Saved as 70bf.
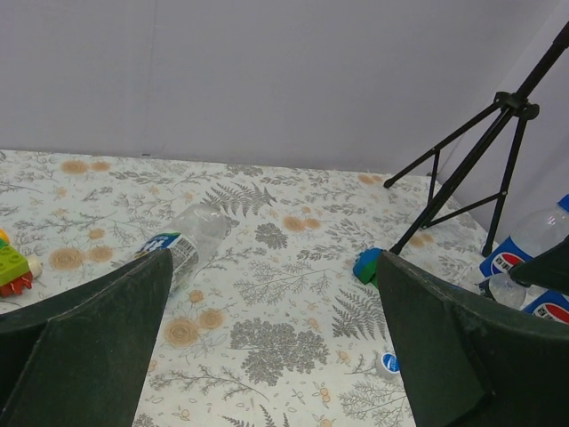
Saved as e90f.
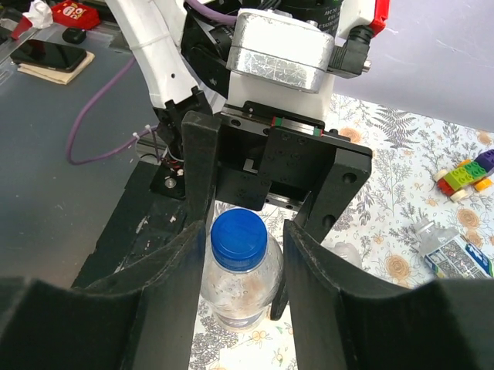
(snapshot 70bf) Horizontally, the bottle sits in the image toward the left.
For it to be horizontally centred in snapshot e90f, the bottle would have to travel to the left.
